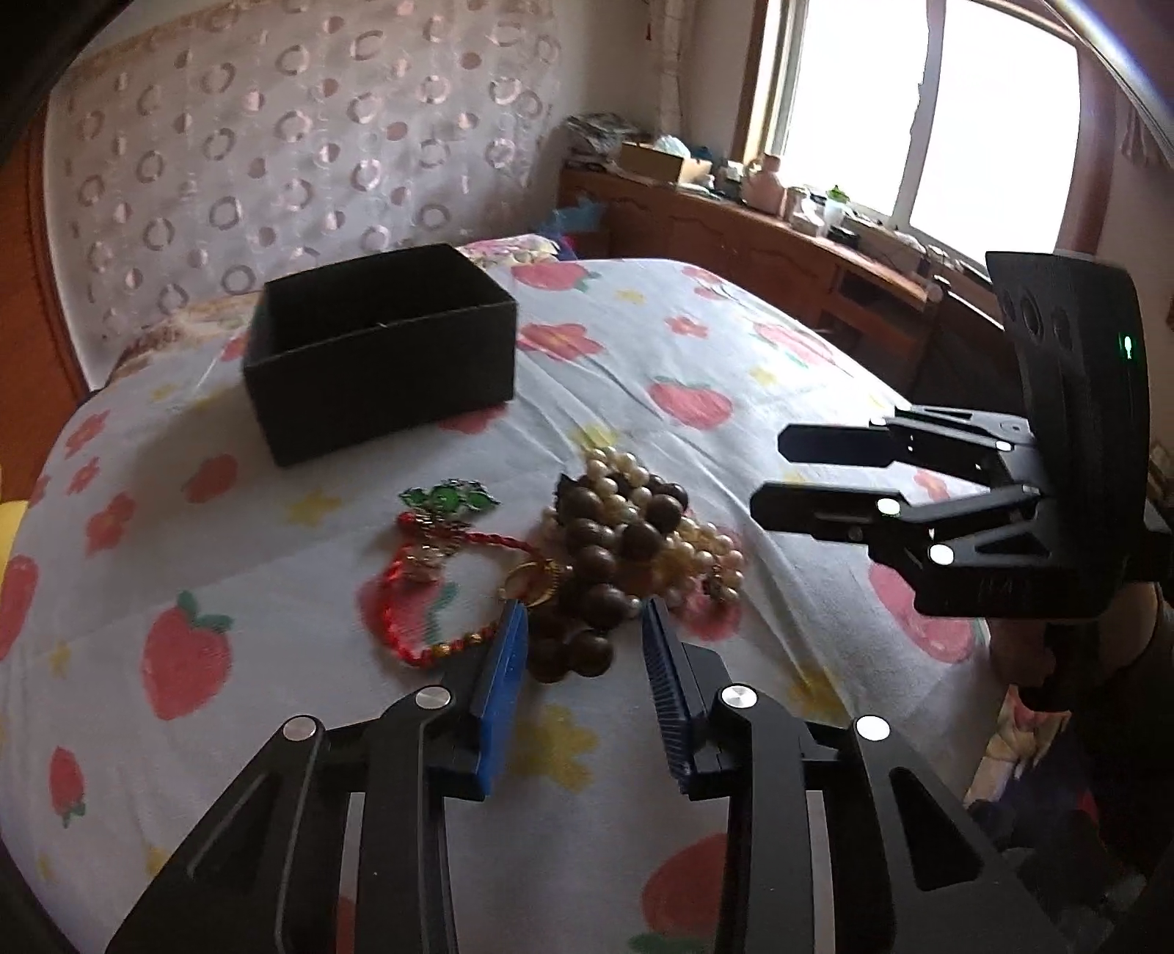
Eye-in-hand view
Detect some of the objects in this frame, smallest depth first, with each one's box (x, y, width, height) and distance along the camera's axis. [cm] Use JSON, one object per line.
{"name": "red beaded bracelet", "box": [380, 511, 178, 157], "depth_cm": 14.9}
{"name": "black box", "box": [243, 245, 274, 222], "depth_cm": 16.0}
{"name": "wooden cabinet", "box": [560, 170, 374, 220], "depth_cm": 100.3}
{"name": "cardboard box", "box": [844, 217, 80, 57], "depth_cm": 114.3}
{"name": "pink vase", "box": [742, 154, 44, 62], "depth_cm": 129.7}
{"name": "cardboard box", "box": [617, 142, 95, 43], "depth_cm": 144.9}

